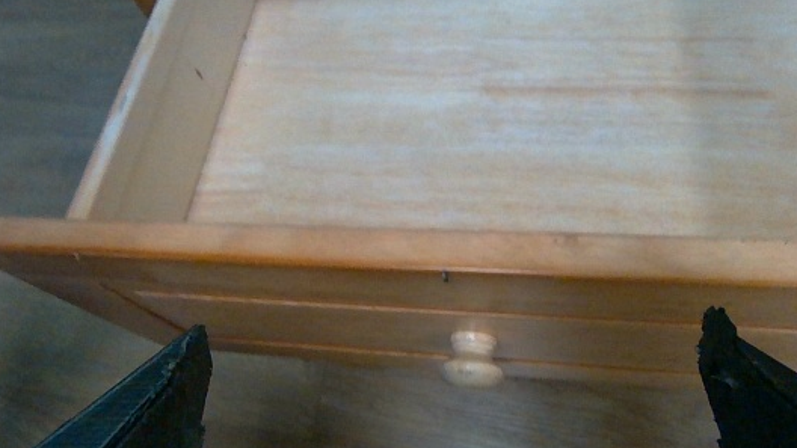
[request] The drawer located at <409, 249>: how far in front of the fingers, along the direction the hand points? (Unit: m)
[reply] 0.077
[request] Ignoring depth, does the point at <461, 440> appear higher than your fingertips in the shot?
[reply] no
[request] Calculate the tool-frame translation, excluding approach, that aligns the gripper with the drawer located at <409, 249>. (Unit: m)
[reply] left by 0.004 and down by 0.034
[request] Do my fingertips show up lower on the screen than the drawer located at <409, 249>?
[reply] yes
